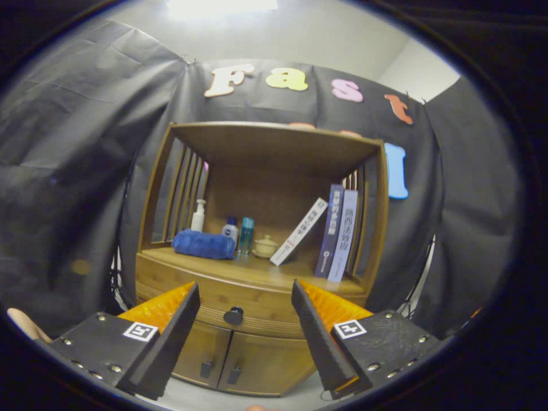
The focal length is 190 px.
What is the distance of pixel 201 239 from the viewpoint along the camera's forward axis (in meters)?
0.455

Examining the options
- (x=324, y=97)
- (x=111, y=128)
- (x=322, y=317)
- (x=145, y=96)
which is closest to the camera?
(x=322, y=317)

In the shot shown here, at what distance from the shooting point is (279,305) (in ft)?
1.045

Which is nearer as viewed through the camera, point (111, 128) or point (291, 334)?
point (291, 334)

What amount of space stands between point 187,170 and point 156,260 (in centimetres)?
33.5

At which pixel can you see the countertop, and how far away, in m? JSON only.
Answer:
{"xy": [243, 271], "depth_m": 0.405}

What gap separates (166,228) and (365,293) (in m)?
0.542

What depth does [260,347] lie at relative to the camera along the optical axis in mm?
292

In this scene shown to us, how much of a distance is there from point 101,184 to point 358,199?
93.1cm

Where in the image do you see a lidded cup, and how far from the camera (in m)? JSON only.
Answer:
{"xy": [266, 246], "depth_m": 0.577}

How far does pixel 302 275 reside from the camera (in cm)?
43.3

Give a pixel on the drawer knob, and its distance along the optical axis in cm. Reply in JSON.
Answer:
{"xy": [233, 315], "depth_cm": 28.3}

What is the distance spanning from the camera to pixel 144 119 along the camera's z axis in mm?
658

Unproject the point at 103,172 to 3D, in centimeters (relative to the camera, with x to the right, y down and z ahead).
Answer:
(-67.7, -16.7, 50.6)

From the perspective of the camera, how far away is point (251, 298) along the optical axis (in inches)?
12.62

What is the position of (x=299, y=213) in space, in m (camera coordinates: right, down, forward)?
(0.098, 0.035, 0.695)

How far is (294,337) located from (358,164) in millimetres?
545

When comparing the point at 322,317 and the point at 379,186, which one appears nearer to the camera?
the point at 322,317

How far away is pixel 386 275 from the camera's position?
27.51 inches

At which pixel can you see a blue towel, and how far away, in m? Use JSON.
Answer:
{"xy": [204, 244], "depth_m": 0.448}

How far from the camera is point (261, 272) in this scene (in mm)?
420
